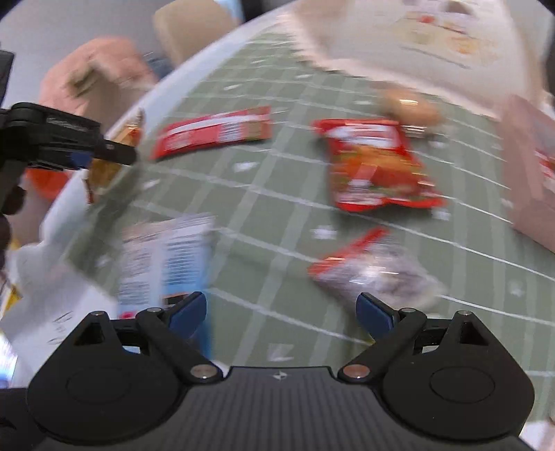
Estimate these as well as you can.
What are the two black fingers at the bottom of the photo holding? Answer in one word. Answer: Nothing
So how far away from us is the spot at [463, 132] in this picture? Answer: The depth is 0.259 metres.
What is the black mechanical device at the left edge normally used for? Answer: Gripping and moving objects
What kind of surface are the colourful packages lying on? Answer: A grey tabletop
Work out how far the spot at [104, 97] is from the camera's viewpoint. Answer: Depth: 0.745 metres.
Depth estimate for the mat at [278, 215], please. Answer: Close to 0.233 metres.
In this image, is the red chip bag at [375, 167] over 0.1 metres away from the camera? (yes/no) Answer: Yes.
